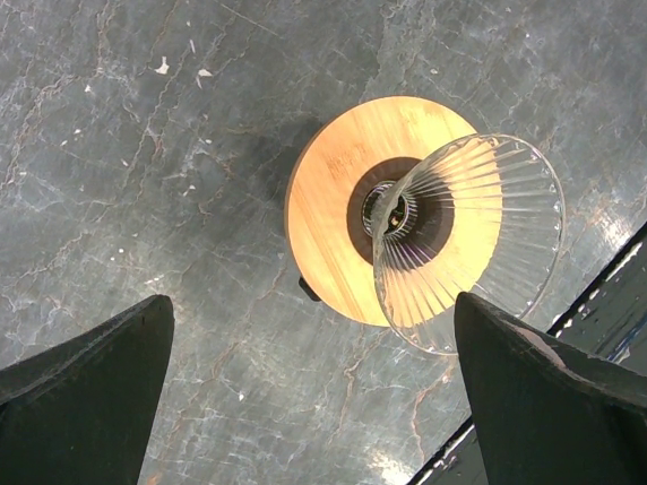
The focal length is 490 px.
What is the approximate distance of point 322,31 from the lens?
0.32 m

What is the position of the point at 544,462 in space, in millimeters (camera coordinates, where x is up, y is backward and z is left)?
(-41, -90, -41)

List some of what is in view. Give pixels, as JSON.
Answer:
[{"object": "light-brown wooden ring", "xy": [339, 214]}, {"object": "clear ribbed glass cone", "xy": [469, 236]}]

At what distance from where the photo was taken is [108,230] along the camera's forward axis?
0.31m

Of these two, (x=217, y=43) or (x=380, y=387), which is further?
(x=380, y=387)

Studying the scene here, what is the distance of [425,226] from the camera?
26.8 cm

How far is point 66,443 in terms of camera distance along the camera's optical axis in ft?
0.28

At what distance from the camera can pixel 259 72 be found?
0.32 meters

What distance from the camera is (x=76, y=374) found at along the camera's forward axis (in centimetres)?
8.8

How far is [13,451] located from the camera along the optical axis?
0.07 metres

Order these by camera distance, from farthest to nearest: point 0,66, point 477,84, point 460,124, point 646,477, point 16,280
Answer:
point 477,84 → point 16,280 → point 0,66 → point 460,124 → point 646,477

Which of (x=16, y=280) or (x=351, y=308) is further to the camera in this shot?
(x=16, y=280)

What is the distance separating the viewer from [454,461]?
0.41 meters

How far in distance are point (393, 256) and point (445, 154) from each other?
0.260ft

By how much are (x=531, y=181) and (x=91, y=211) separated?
0.830ft

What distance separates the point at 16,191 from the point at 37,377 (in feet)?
0.83

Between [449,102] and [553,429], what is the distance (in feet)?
0.99

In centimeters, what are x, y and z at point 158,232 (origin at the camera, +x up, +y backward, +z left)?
(0.7, -31.6, 10.7)
